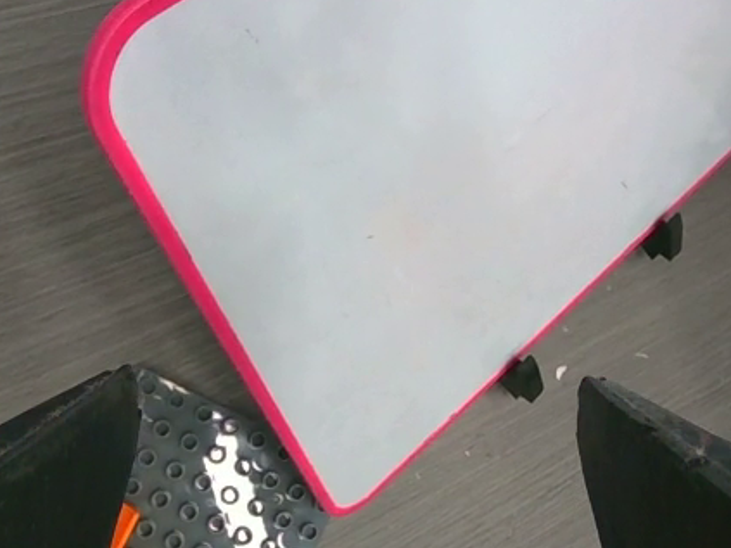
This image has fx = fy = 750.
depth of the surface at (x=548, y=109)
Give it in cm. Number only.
32.4
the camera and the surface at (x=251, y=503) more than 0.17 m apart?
yes
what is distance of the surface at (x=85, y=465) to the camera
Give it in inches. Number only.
4.7
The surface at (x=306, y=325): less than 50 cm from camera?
yes
